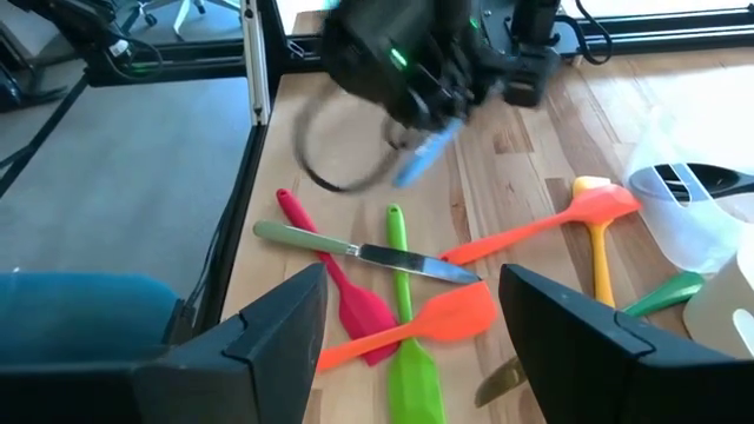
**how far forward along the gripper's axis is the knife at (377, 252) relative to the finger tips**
Roughly 0.219 m.

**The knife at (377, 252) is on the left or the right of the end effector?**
Going by the photo, left.

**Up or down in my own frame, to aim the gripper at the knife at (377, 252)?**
It's down.

